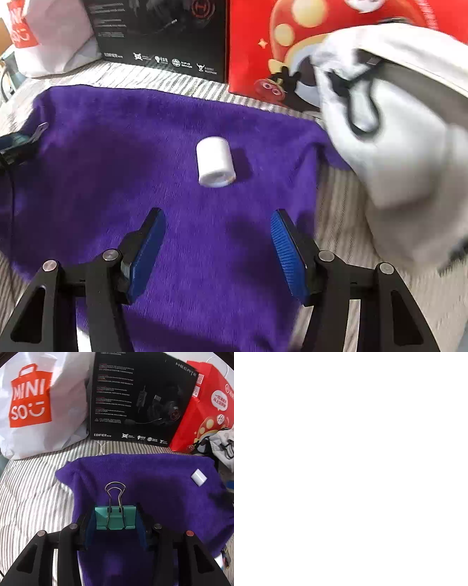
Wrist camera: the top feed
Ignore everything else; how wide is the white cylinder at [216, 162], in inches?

About 1.1 inches

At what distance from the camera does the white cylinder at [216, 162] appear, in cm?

About 16.6 centimeters

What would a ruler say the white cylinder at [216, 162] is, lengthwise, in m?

About 0.042 meters

